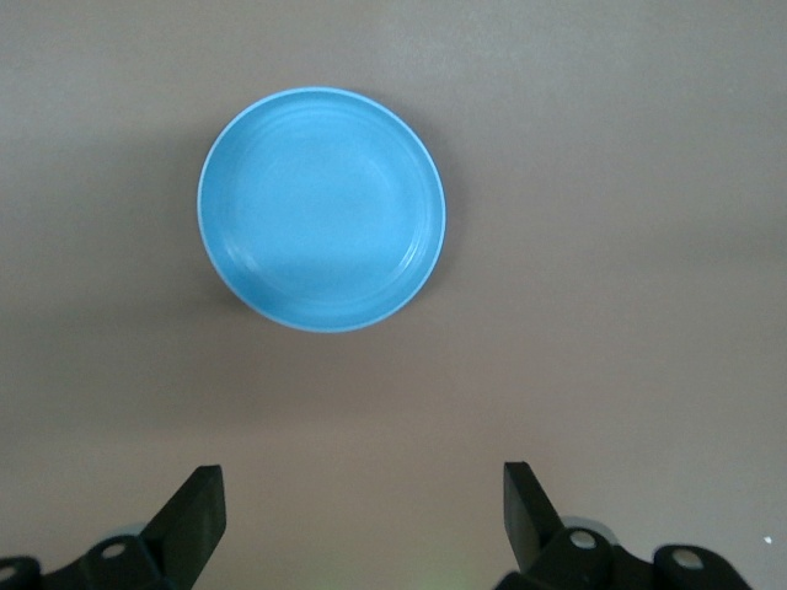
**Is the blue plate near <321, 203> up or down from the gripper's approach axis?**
up

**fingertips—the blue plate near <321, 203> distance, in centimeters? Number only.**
27.3

